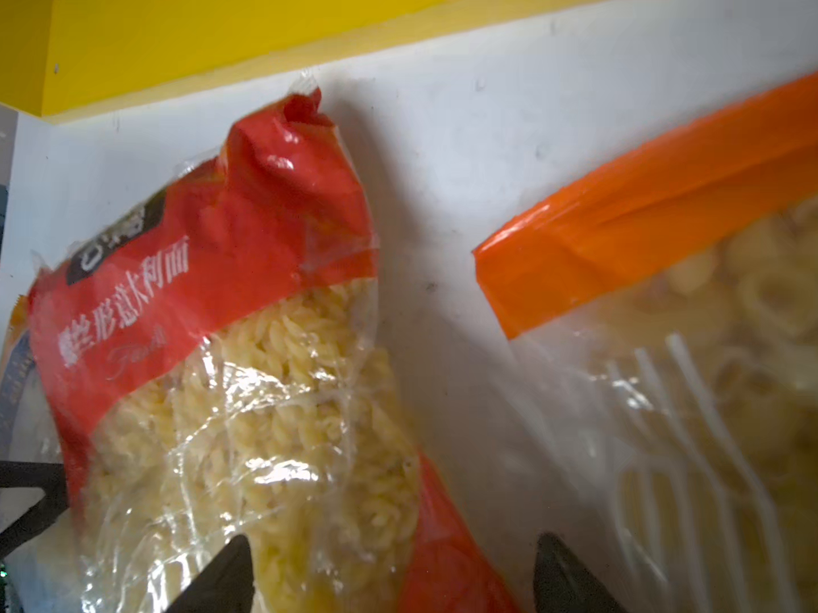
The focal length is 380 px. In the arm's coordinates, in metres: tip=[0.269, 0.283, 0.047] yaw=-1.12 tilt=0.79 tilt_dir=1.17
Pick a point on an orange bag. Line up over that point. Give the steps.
Orange bag: pixel (677, 195)
Where the gripper would land: (395, 555)
Gap right in the picture ~ 0.061 m
Gap up in the picture ~ 0.075 m
Picture right, in the arm's axes = (cos(yaw), sin(yaw)) = (cos(-1.12), sin(-1.12)) = (0.436, -0.900)
Picture up, in the arm's axes = (-sin(yaw), cos(yaw)) = (0.900, 0.436)
Move = gap right * picture right + gap up * picture up = 0.061 * (0.436, -0.900) + 0.075 * (0.900, 0.436) = (0.094, -0.022) m
Goal = tip + move = (0.269, 0.283) + (0.094, -0.022) = (0.363, 0.261) m
Length of the move = sqrt(0.094**2 + (-0.022)**2) = 0.097 m
Lined up before the move (within 0.02 m)? 0.097 >= 0.02, so no
